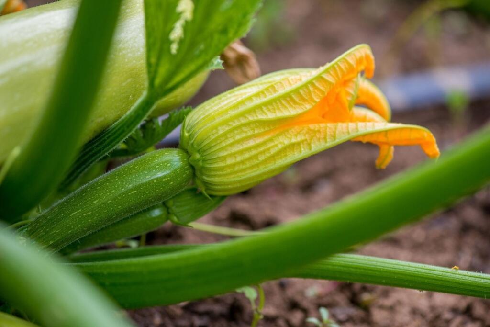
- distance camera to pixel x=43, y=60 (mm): 396
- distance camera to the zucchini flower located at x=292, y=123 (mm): 419
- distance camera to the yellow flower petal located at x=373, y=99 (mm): 465
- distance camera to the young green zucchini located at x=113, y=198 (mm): 407
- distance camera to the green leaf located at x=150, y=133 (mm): 440
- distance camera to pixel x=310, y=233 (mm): 326
